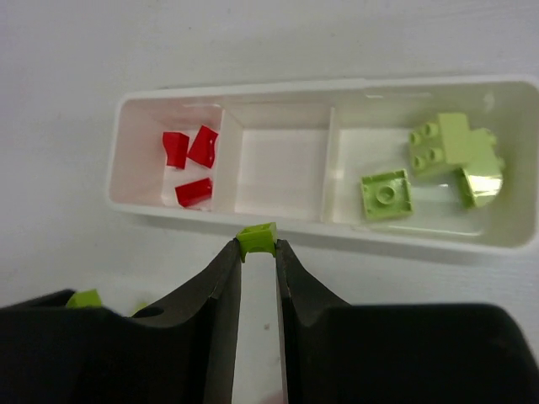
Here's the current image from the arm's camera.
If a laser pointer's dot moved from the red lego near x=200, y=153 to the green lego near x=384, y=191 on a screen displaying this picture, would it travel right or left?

Right

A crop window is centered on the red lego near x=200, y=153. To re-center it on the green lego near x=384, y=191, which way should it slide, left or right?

Right

